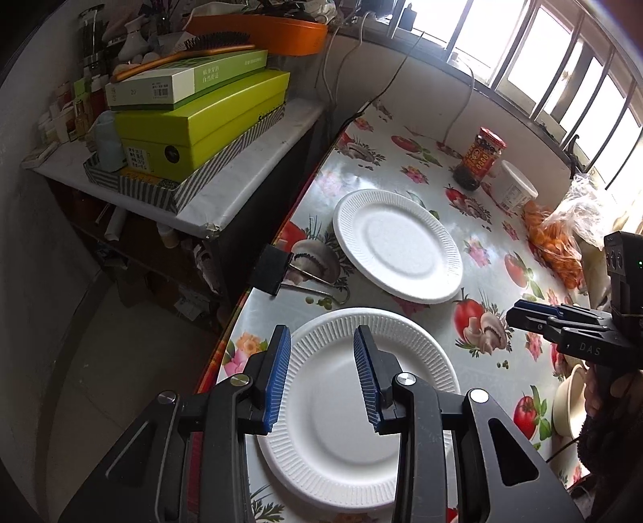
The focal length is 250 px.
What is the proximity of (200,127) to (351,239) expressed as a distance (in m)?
0.211

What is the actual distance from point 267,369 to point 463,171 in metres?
0.522

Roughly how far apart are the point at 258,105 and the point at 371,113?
0.304 m

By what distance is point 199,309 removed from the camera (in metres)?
0.746

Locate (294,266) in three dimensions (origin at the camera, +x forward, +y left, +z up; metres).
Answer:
(0.246, 0.025, 0.004)

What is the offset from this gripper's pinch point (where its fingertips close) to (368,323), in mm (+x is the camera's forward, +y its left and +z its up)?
(79, -43, -12)

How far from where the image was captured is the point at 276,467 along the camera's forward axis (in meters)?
0.133

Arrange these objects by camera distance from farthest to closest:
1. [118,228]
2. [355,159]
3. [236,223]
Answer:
[118,228] → [355,159] → [236,223]

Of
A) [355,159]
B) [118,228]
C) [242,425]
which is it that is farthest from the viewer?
[118,228]

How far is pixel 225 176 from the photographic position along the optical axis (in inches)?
11.89

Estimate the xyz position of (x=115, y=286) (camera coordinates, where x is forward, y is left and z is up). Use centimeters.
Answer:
(76.8, 85.5, -6.7)

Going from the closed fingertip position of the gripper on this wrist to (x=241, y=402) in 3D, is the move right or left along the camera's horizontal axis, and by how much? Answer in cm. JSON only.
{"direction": "left", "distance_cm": 2.6}

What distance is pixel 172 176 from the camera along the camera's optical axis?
260 millimetres

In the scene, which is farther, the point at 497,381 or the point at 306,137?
the point at 306,137

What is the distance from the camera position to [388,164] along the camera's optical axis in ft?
1.311

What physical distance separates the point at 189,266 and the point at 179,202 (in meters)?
0.312

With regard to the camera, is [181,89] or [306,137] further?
[306,137]

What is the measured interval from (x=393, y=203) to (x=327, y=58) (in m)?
0.429

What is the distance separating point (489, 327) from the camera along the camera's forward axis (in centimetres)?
25.8

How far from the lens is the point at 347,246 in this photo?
0.244 m

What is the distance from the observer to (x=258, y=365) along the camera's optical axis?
0.090 metres

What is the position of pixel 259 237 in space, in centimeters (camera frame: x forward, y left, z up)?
(47.2, 11.9, 6.5)

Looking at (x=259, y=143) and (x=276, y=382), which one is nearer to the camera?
(x=276, y=382)

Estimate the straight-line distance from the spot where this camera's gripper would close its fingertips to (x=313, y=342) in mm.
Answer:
64

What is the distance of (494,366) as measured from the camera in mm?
229

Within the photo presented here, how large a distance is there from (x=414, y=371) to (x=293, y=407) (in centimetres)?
11.2

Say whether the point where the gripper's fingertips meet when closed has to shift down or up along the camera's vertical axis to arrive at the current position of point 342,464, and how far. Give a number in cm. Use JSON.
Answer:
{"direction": "down", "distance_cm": 12.3}
